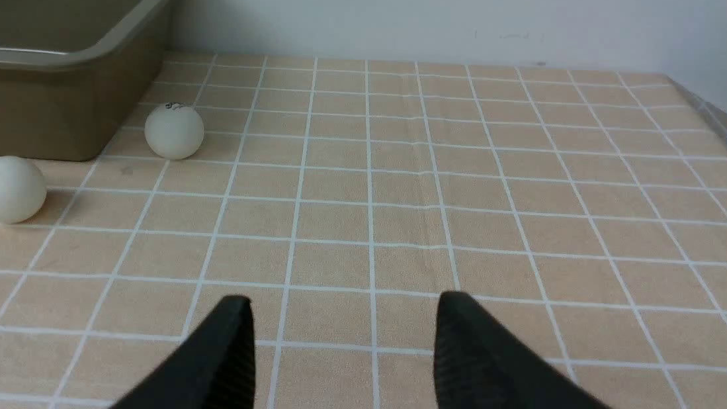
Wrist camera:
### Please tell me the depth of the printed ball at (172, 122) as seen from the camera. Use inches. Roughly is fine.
16 in.

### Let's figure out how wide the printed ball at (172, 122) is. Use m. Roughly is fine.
0.04 m.

